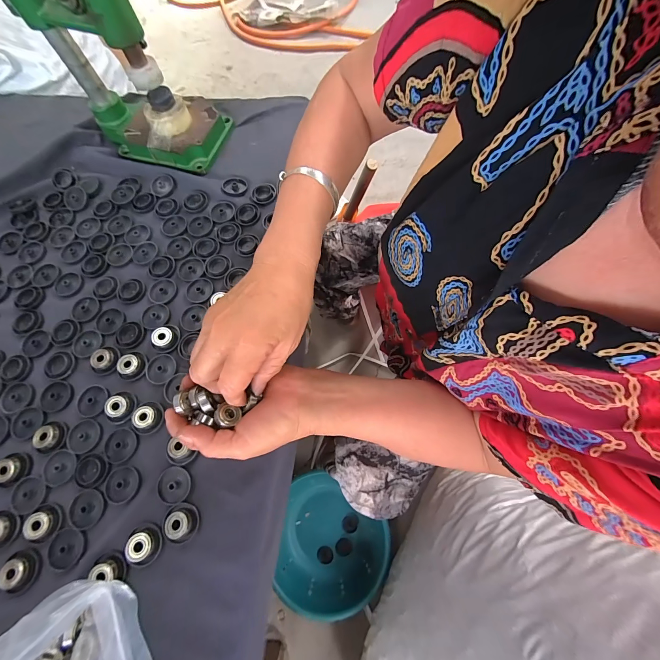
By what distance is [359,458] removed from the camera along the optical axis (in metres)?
0.330

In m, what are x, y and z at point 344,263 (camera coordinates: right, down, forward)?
(0.024, -0.110, 0.493)

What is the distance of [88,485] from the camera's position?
29.9 cm

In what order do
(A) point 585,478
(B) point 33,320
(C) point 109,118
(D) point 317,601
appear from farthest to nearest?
(D) point 317,601, (C) point 109,118, (B) point 33,320, (A) point 585,478

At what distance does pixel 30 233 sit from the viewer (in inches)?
16.18

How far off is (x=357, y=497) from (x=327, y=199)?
31.3 cm

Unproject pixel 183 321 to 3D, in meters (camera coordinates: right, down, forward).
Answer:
(-0.172, -0.010, 0.353)

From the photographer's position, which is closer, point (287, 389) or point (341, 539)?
point (287, 389)

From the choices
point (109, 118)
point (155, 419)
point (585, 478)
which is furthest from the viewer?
point (109, 118)

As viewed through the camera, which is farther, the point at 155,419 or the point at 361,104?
the point at 155,419

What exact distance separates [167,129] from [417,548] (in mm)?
783

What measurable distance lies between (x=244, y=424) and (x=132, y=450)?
6.37 inches

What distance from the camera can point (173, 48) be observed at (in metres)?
1.371

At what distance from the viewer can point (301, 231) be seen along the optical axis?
24.4 centimetres

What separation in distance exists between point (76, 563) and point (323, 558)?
0.552m

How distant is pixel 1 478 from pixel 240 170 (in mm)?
450

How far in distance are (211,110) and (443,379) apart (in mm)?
499

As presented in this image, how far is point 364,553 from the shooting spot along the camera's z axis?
0.658 m

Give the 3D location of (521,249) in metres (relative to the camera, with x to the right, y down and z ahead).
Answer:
(0.113, -0.048, 0.177)

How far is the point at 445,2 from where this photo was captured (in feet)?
0.635

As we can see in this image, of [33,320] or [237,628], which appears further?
[33,320]

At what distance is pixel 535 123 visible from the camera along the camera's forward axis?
16.6 cm

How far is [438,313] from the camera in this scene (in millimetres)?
298
